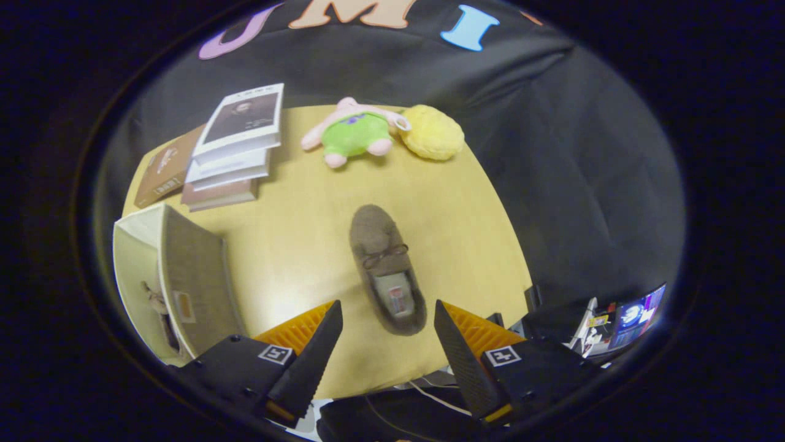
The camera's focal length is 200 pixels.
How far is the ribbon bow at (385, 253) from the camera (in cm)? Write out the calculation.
Real size ≈ 6.9 cm
Endpoints: (363, 264), (406, 245)
Size in the image = sqrt((406 - 363)^2 + (264 - 245)^2) = 47 px
Depth = focal length * real size / size in the image = 200 * 6.9 / 47 = 29.4 cm
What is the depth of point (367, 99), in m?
0.600
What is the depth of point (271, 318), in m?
0.243
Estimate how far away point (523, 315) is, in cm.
40.2
